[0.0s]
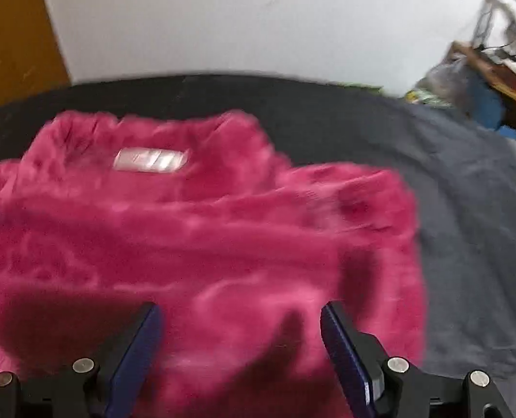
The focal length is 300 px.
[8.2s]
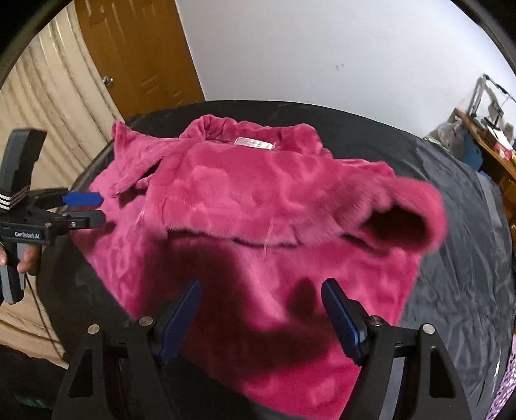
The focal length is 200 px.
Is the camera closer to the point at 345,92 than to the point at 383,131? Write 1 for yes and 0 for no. 0
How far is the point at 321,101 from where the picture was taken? 128.4 cm.
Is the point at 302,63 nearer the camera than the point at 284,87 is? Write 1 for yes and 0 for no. 1
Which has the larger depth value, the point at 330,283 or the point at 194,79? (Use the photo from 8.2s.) The point at 194,79 is the farther one.
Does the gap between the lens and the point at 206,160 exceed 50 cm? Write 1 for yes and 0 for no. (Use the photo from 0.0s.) 0
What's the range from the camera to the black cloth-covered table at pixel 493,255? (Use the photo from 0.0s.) About 23.7 cm from the camera.
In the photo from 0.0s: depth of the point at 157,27 About 129.8 cm from the camera.
